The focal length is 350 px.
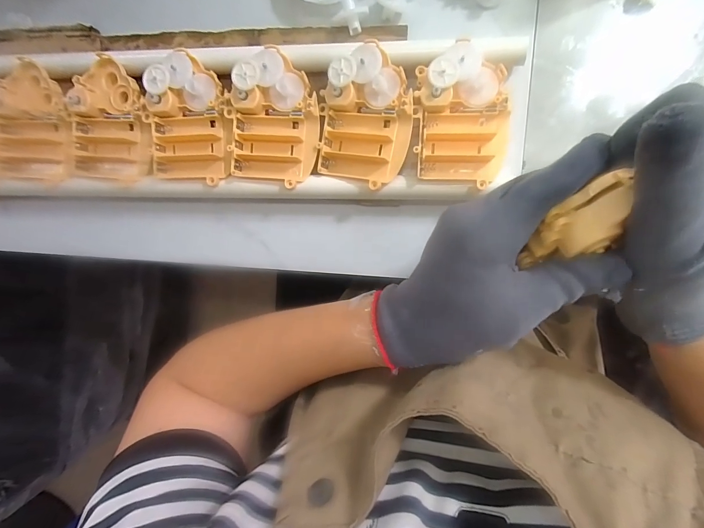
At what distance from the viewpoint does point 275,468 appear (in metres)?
0.210

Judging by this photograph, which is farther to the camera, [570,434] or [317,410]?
[317,410]

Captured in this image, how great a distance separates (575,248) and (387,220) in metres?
0.169

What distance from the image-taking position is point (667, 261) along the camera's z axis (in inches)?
5.89

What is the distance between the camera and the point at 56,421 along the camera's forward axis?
0.715 meters

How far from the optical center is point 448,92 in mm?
257

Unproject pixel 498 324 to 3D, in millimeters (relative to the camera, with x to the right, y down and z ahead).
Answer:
(71, 29, 169)

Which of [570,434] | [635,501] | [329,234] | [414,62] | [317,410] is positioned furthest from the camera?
[329,234]

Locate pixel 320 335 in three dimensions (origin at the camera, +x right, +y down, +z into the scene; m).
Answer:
(-0.020, 0.047, 0.228)

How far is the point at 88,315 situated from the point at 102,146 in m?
0.598

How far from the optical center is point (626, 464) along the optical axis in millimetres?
177

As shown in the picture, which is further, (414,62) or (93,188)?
(93,188)

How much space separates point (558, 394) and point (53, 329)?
860mm

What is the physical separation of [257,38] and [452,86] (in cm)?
18.1

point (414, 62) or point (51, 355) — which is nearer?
point (414, 62)

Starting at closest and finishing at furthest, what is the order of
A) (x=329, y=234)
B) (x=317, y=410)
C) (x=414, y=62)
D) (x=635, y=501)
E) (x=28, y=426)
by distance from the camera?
(x=635, y=501)
(x=317, y=410)
(x=414, y=62)
(x=329, y=234)
(x=28, y=426)

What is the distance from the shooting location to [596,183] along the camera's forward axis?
164mm

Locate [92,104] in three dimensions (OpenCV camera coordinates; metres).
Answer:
(-0.222, -0.137, 0.300)

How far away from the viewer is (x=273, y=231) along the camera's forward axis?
0.322m

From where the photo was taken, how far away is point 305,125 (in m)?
0.288

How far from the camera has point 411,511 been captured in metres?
0.178

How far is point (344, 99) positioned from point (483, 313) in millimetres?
195

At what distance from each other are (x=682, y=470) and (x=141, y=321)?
100.3cm
